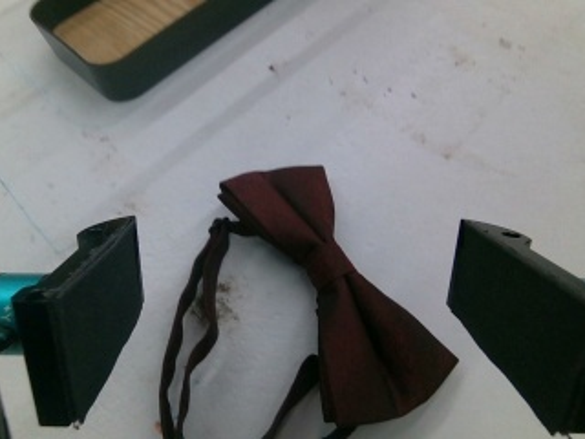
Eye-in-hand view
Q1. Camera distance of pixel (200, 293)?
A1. 18.5 cm.

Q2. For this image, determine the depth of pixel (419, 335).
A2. 16.0 cm.

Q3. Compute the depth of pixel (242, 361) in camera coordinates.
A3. 17.1 cm.

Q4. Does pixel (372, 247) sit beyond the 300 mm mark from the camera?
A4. No.

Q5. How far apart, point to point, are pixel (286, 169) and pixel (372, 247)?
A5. 5.8 cm.

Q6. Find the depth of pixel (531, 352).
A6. 7.6 cm.

